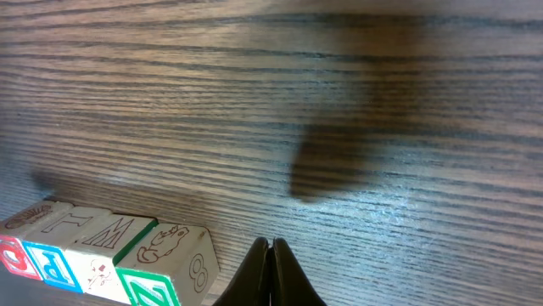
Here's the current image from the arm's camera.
Always grabbing the leftmost remaining item in view, which of the pale block @ (x=46, y=242) or the small wooden block @ (x=168, y=268) gets picked second?
=> the small wooden block
Which way would a fan aimed from the pale block @ (x=46, y=242) at the small wooden block @ (x=168, y=268) push the air, left or right as seen by the camera?
=> right
